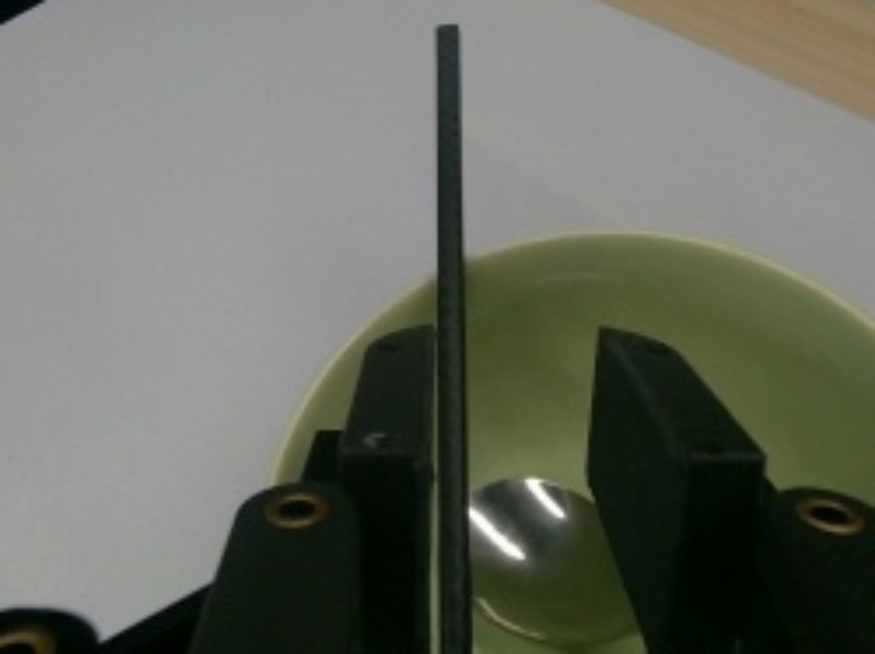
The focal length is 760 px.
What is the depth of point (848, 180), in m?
0.252
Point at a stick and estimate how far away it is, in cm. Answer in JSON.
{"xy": [449, 264], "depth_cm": 14.9}
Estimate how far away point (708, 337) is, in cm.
16.5
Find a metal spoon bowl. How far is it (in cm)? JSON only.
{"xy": [537, 543], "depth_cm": 17.4}
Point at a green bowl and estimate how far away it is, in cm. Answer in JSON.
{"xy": [820, 386], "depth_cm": 15.1}
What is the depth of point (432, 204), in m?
0.266
